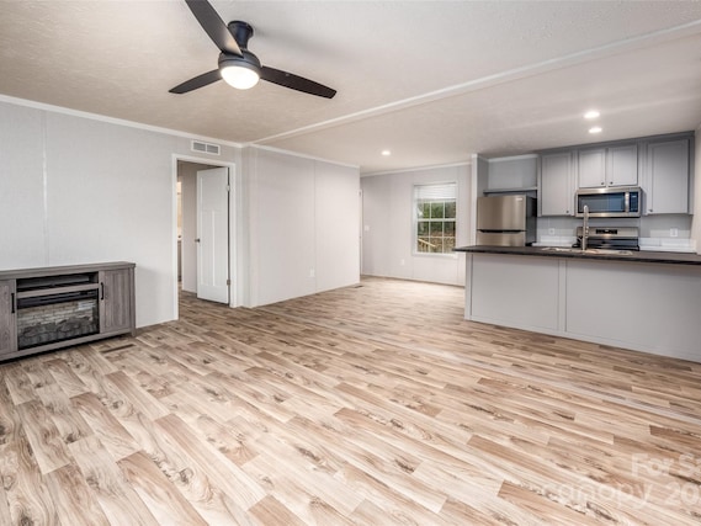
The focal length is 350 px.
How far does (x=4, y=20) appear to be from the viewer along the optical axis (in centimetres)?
226

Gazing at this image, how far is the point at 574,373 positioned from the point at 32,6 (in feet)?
15.0

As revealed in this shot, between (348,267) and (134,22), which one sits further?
(348,267)

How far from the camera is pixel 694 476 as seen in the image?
173 cm

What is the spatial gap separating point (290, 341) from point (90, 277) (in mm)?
2246

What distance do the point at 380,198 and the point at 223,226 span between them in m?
4.11

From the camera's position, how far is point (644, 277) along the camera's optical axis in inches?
134

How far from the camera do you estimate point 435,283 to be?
7709mm

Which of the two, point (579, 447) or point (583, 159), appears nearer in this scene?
point (579, 447)

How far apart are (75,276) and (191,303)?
2086mm

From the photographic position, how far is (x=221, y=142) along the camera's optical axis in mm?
5272

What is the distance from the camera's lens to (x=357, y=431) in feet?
7.15

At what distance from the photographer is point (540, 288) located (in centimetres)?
408

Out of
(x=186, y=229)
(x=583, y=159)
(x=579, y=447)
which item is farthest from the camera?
(x=186, y=229)

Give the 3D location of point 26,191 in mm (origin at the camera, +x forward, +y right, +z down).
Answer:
(3681, -3252, -719)

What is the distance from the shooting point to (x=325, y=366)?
126 inches

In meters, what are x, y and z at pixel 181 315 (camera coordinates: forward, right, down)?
(5.07, -2.37, 0.75)

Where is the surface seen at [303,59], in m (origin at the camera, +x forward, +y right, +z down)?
(2.72, -0.35, -1.56)

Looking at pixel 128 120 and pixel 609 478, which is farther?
pixel 128 120

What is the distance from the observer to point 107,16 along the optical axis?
7.20 ft

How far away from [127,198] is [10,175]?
102cm

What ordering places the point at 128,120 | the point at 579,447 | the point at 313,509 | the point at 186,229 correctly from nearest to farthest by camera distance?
the point at 313,509
the point at 579,447
the point at 128,120
the point at 186,229

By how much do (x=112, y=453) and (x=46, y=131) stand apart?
138 inches
